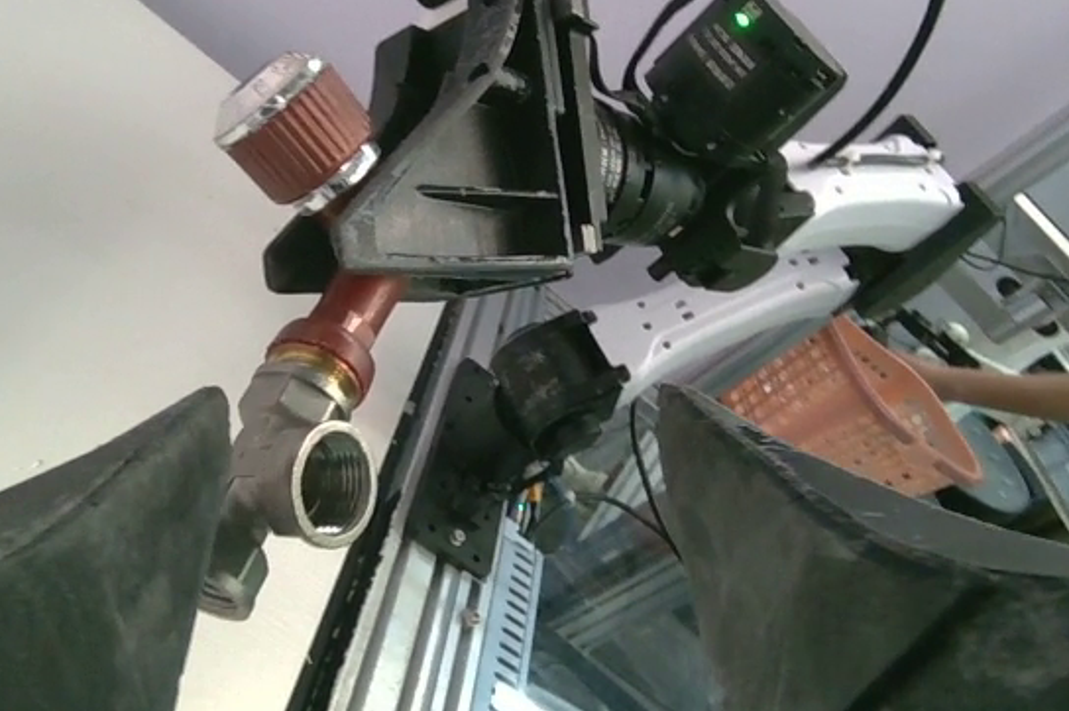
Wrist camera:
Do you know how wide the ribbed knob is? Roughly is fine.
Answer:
3 cm
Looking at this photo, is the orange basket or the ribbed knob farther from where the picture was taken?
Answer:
the orange basket
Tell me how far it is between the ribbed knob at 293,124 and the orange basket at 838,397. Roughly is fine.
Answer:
80 cm
